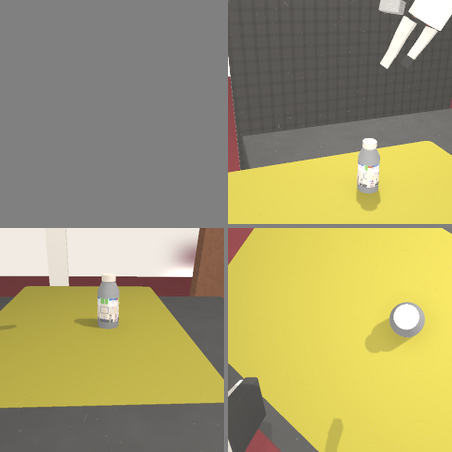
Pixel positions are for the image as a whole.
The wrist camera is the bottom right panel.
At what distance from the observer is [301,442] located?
0.42 meters

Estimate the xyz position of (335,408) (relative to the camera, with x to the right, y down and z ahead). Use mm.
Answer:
(-6, 118, 398)

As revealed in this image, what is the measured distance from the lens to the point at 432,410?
0.34 meters

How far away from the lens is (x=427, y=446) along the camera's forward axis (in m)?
0.35

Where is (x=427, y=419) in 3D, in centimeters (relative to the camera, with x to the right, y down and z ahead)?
(14.2, 12.8, 34.8)

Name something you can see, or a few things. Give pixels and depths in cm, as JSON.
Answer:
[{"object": "bottle", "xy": [406, 319], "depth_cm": 24.7}]

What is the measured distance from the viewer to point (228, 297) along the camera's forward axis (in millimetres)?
472

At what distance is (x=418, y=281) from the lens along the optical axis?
1.145 feet

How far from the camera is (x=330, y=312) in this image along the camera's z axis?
1.315 ft

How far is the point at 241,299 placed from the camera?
462mm

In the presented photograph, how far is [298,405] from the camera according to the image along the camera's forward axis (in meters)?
0.42
